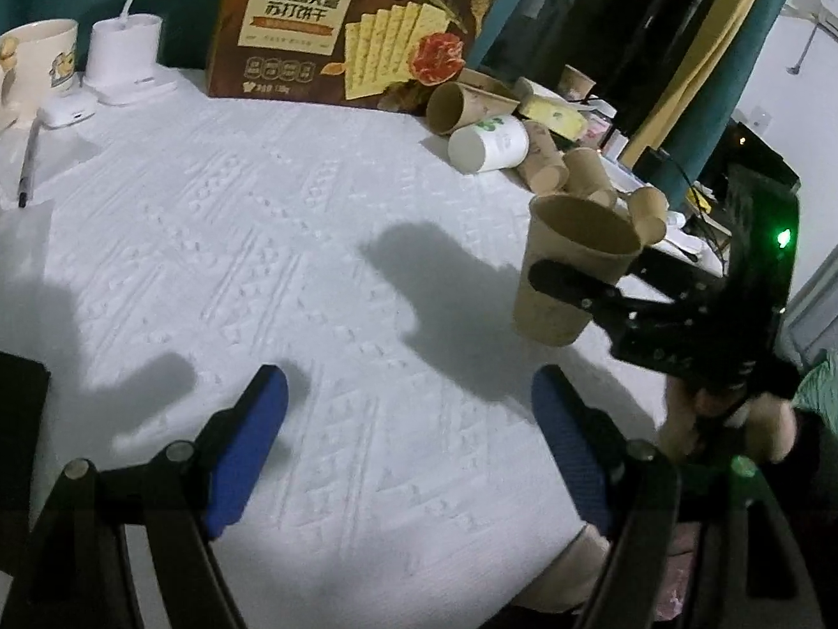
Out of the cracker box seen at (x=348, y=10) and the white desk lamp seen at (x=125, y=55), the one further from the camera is the cracker box.
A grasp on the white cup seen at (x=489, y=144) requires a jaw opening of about 6.0 centimeters.
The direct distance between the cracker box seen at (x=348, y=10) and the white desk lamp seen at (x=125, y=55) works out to 25.2 centimeters.
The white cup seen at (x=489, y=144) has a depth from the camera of 41.7 centimeters.
